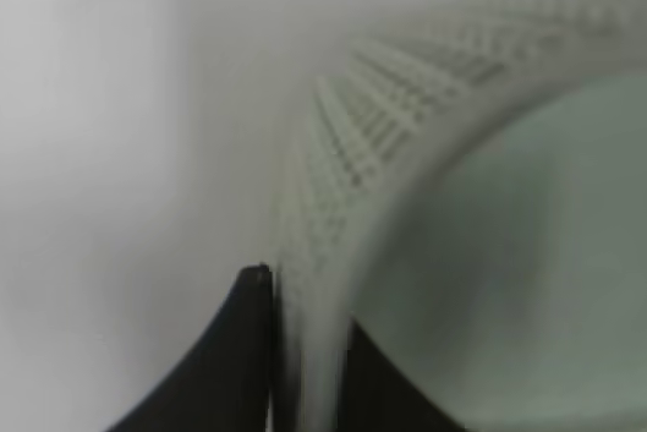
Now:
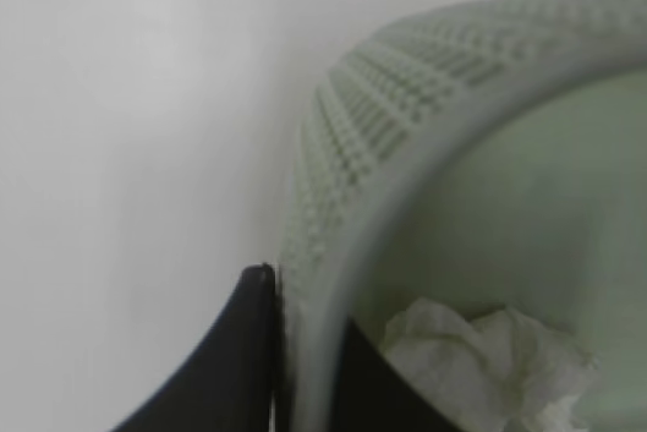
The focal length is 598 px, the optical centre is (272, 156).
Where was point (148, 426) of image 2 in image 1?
on the gripper
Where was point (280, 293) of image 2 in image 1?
on the gripper
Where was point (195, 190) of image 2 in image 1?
out of view
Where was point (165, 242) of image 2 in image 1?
out of view
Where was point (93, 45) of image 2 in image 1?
out of view
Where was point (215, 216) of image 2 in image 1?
out of view
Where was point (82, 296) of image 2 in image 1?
out of view
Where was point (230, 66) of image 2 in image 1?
out of view
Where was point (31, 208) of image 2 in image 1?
out of view
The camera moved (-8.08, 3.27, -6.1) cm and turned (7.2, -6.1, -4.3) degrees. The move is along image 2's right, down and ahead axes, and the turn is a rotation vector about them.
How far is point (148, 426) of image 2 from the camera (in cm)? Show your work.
In image 1: it moves with the camera, so can't triangulate
Depth ≈ 6.8 cm
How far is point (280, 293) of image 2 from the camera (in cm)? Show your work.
In image 1: it moves with the camera, so can't triangulate
Depth ≈ 10.7 cm
